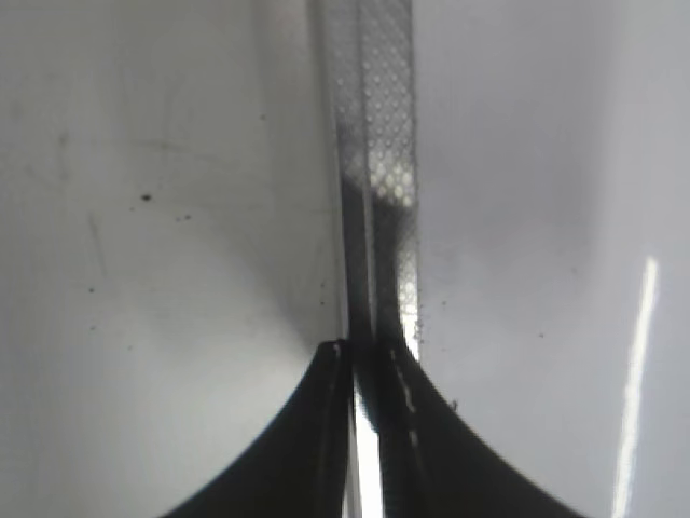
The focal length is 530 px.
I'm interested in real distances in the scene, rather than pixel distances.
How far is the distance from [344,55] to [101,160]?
0.050 metres

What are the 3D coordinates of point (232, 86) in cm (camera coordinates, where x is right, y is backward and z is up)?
(-2.1, -9.8, 2.9)

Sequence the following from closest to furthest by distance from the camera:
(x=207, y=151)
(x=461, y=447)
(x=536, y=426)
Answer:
1. (x=461, y=447)
2. (x=207, y=151)
3. (x=536, y=426)

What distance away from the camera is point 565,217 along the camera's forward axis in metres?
0.114

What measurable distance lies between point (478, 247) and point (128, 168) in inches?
2.85

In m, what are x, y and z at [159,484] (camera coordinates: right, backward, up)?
(-0.046, -0.132, -0.060)

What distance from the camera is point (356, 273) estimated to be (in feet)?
0.358

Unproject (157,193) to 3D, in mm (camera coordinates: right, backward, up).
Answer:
(-37, -104, 9)

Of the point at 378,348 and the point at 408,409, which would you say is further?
the point at 378,348

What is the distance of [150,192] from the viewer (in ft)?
0.342

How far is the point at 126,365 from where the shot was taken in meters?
0.120

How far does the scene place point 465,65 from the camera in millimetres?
100

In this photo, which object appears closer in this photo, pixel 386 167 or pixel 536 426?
pixel 386 167

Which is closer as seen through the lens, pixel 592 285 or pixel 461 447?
pixel 461 447

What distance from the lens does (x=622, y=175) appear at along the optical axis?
113 mm

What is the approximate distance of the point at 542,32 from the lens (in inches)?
3.96

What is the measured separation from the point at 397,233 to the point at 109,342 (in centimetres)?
6.8

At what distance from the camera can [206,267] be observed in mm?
110

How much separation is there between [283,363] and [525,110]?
0.246ft

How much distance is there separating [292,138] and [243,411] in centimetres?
6.8

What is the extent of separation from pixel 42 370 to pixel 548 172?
0.118m

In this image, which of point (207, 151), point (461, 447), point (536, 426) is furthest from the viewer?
point (536, 426)

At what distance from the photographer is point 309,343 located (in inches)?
4.69
